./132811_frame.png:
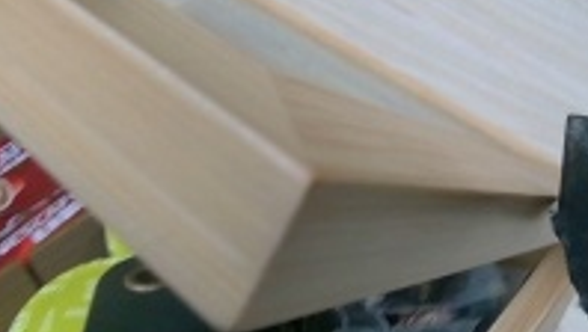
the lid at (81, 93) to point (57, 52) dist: 0.5 centimeters
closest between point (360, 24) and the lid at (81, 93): the lid at (81, 93)
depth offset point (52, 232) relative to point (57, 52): 18.4 centimeters
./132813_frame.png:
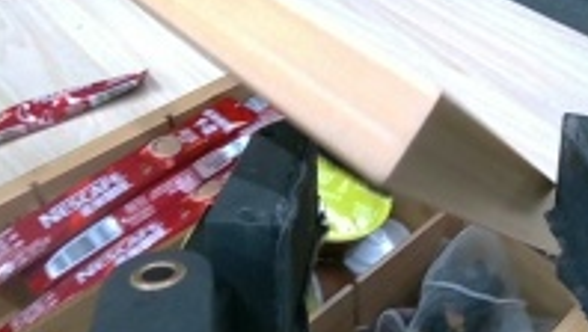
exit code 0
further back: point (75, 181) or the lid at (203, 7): point (75, 181)
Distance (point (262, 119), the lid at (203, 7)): 25.6 centimeters
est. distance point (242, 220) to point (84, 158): 26.7 centimeters
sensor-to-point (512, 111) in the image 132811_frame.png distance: 38.2 centimeters
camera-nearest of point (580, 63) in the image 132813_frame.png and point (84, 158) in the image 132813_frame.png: point (84, 158) in the image 132813_frame.png
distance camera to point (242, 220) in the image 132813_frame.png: 7.2 centimeters
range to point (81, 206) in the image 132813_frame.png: 30.6 centimeters
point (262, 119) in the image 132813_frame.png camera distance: 34.5 centimeters
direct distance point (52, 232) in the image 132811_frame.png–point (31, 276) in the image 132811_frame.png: 1.6 centimeters
